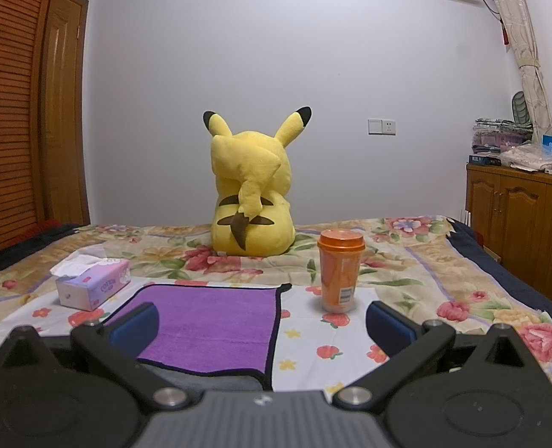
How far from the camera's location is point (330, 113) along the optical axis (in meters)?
1.74

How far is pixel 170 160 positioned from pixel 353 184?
3.723 feet

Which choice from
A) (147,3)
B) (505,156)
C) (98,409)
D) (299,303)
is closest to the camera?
(98,409)

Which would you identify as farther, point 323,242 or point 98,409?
point 323,242

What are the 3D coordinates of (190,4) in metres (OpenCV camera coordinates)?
(-0.542, -1.433, 1.626)

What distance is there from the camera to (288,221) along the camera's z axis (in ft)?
3.02

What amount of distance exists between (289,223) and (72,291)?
610 millimetres

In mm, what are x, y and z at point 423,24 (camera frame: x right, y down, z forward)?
(954, -1275, 1550)

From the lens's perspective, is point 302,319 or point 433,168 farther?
point 433,168

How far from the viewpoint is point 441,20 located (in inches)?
60.02

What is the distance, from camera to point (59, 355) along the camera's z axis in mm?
70

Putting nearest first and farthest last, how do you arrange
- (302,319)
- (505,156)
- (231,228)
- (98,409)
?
(98,409) < (302,319) < (231,228) < (505,156)

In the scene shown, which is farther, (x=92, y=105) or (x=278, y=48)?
(x=92, y=105)

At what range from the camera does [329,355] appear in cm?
40.3

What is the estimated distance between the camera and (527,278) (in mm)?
1115

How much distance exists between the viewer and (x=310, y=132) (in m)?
1.78

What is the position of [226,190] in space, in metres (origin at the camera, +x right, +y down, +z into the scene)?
(-0.141, -0.097, 0.887)

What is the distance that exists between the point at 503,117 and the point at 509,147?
470mm

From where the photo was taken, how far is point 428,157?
1741 millimetres

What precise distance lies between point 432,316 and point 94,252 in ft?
2.28

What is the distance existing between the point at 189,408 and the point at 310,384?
338 millimetres

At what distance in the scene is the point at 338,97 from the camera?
1720mm

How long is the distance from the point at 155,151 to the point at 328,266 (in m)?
1.68
